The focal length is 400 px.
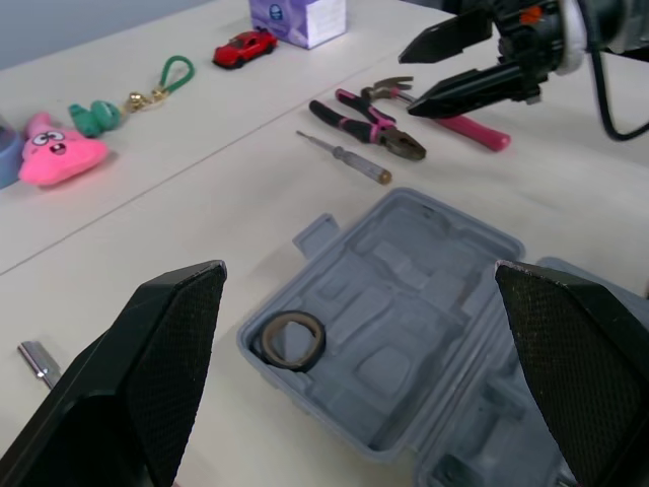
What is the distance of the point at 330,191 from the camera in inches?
14.90

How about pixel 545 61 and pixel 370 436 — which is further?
pixel 545 61

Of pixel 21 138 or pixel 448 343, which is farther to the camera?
pixel 21 138

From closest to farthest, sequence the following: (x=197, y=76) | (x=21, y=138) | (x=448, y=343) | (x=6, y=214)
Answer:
(x=448, y=343) → (x=6, y=214) → (x=21, y=138) → (x=197, y=76)

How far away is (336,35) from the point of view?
2.096 ft

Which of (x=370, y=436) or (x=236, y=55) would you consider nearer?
(x=370, y=436)

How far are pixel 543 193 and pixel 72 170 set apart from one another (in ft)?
1.515

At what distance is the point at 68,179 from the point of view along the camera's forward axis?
39.6 centimetres

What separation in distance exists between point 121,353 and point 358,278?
0.783 feet

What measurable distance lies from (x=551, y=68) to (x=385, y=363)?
0.748 feet

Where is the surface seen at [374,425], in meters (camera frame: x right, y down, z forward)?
(0.028, 0.103, 0.221)

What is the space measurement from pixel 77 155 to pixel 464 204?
0.385 metres

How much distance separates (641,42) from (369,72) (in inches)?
14.08

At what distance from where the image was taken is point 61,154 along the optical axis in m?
0.394

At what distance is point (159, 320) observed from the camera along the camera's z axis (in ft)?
0.217

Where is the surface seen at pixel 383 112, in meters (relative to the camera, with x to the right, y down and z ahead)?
(0.071, -0.161, 0.484)

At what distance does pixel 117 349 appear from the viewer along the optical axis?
61 mm

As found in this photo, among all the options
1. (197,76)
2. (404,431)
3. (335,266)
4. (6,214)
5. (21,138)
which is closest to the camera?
(404,431)

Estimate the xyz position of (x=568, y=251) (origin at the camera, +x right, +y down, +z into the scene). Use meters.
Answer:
(0.200, 0.007, 0.322)

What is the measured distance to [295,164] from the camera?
16.12 inches

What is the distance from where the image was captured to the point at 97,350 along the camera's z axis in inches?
2.39

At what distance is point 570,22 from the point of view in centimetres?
25.0

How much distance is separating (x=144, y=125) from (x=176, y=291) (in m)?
0.458
